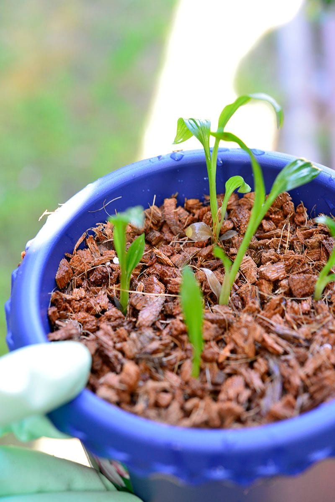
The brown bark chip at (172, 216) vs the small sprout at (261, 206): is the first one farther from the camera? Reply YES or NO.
YES
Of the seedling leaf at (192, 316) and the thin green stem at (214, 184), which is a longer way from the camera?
The thin green stem
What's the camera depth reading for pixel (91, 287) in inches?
15.5 in
